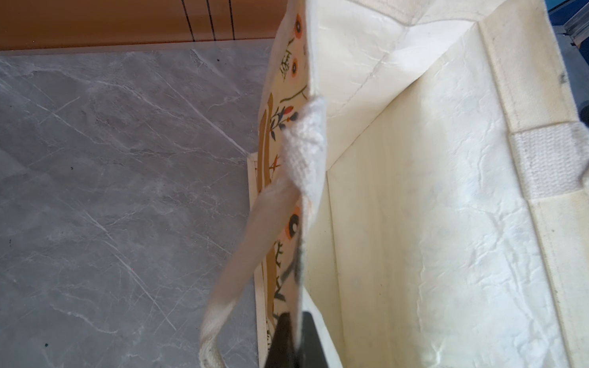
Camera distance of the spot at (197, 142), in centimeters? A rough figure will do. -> 40 centimeters, roughly.
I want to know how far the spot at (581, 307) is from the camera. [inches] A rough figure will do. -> Somewhere near 5 inches.
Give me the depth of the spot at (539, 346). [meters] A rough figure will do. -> It's 0.15 meters away.
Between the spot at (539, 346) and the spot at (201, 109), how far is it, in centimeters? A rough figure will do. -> 44 centimeters
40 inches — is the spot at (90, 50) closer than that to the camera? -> Yes.
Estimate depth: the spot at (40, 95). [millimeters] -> Roughly 404 millimeters.
